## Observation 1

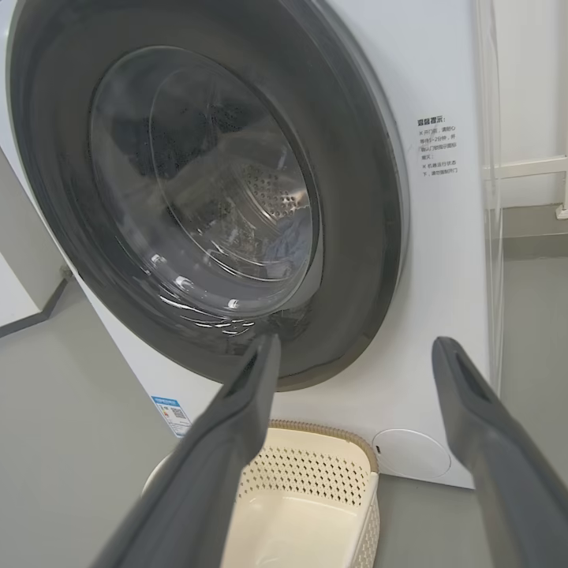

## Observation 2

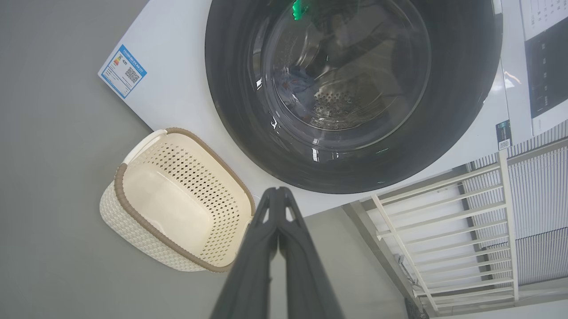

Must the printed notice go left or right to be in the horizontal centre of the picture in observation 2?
Right.
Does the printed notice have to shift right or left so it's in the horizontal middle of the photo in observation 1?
Left.
